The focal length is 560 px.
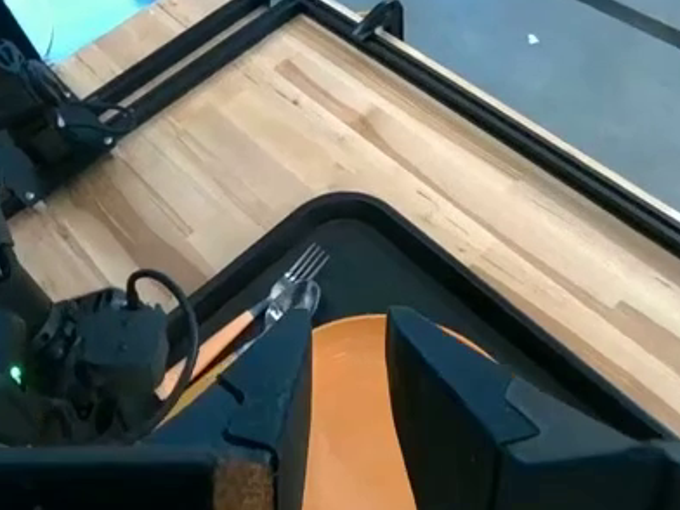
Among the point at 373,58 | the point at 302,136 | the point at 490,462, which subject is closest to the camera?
the point at 490,462

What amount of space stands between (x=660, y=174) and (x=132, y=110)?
57.28 inches

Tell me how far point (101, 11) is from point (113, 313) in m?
2.07

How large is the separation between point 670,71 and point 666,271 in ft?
4.99

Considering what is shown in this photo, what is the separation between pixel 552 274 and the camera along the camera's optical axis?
542 millimetres

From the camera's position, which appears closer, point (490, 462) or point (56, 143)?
point (490, 462)

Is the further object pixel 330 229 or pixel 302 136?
pixel 302 136

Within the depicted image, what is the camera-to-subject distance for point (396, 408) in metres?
0.10

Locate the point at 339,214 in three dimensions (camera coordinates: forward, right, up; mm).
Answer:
(582, -2, 42)

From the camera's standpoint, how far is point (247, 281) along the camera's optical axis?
55.4 cm

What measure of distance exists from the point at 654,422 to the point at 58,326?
44.9cm

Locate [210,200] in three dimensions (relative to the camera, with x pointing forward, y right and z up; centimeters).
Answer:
(61.0, -14.3, 6.0)

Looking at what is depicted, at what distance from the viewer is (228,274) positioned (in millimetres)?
541

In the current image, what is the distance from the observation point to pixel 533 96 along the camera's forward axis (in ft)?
5.76

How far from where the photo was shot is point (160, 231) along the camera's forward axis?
595 mm

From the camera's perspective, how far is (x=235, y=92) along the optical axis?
0.69 m

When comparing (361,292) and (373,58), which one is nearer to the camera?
(361,292)

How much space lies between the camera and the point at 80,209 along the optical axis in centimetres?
61.7

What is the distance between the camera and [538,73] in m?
1.80

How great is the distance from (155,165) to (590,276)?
0.47m

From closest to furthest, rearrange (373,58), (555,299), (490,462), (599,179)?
(490,462)
(555,299)
(599,179)
(373,58)

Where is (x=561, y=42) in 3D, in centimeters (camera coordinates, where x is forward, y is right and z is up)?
(185.5, 71.7, 69.4)

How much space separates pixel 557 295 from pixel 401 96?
287mm
